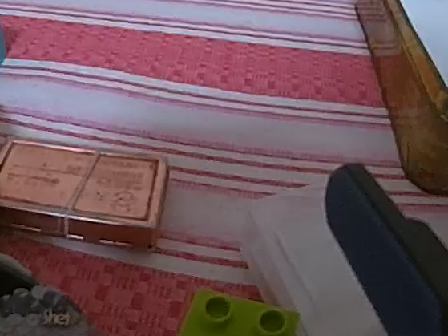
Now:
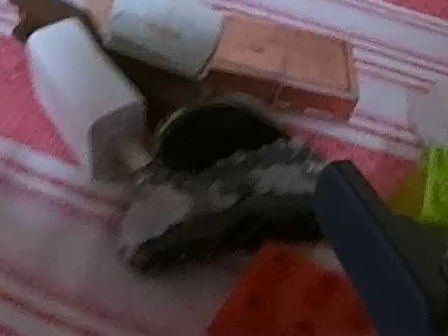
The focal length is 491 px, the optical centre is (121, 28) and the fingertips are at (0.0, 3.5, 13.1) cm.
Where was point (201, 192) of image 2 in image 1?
out of view
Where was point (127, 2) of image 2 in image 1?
out of view
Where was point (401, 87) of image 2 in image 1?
[237, 196]
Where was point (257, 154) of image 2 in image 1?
out of view
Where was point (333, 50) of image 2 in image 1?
[140, 172]
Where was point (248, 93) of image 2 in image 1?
[35, 228]
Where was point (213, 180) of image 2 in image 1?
out of view
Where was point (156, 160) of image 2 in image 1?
out of view
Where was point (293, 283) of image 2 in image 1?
out of view
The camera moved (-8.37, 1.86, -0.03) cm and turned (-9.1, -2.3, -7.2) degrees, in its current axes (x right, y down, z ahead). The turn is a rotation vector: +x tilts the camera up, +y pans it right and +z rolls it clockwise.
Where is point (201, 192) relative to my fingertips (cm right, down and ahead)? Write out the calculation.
Same point in image 1: out of view, so can't triangulate
Depth ≈ 13.6 cm
Right of the camera ≈ 2.3 cm
Down from the camera ≈ 4.8 cm
From the fingertips = (right, down, depth) - fingertips = (2.3, 4.8, 13.6) - (0.0, 3.5, 13.1) = (2.3, 1.3, 0.5) cm
Between the fingers? maybe
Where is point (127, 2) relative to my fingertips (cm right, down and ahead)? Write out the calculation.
Same point in image 1: out of view, so can't triangulate
Depth ≈ 15.9 cm
Right of the camera = (x - centre x) × depth / focal length = (127 - 121) × 15.9 / 491 = 0.2 cm
Down from the camera = (y - centre y) × depth / focal length = (2 - 28) × 15.9 / 491 = -0.8 cm
From the fingertips = (right, down, depth) - fingertips = (0.2, -0.8, 15.9) - (0.0, 3.5, 13.1) = (0.2, -4.3, 2.8) cm
Between the fingers? no
